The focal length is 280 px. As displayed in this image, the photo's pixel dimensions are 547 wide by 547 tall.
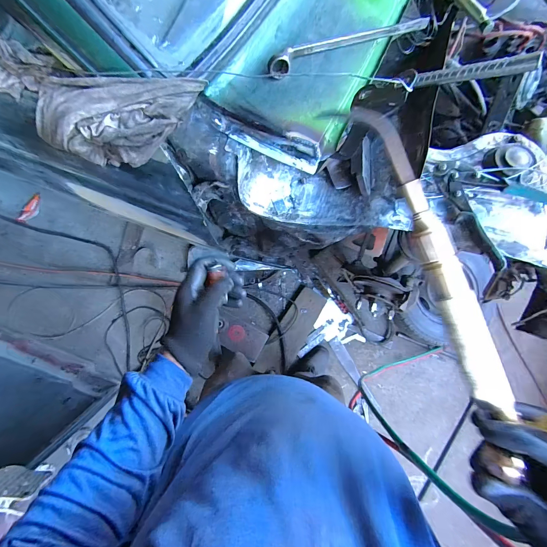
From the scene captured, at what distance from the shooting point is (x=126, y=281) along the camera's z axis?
136.6cm

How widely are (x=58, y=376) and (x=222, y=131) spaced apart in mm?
1309

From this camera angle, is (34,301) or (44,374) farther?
(34,301)

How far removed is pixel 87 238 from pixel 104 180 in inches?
43.16

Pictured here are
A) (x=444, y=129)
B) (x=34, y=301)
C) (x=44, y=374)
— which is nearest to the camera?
(x=444, y=129)

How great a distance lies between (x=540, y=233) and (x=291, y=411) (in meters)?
0.480

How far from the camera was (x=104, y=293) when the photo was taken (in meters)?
1.349

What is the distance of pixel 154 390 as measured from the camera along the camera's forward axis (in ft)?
1.116

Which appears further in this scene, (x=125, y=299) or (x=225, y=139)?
(x=125, y=299)

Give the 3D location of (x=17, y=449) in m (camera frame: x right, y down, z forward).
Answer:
(-0.735, 0.505, 0.813)

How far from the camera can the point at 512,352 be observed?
1580mm

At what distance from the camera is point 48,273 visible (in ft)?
4.321

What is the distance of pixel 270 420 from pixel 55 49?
504 mm

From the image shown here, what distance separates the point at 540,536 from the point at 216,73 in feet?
1.824

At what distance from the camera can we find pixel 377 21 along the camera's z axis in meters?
0.415

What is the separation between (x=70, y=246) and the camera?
1368mm

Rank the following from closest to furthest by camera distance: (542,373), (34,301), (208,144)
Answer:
(208,144), (34,301), (542,373)

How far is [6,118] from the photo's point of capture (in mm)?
445

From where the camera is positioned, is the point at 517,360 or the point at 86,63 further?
the point at 517,360

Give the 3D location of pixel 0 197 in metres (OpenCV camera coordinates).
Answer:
(-1.364, -0.378, 1.415)

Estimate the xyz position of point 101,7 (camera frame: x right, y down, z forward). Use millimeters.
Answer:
(-186, -288, 307)

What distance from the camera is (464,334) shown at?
230 mm

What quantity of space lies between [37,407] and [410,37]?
149.4 cm
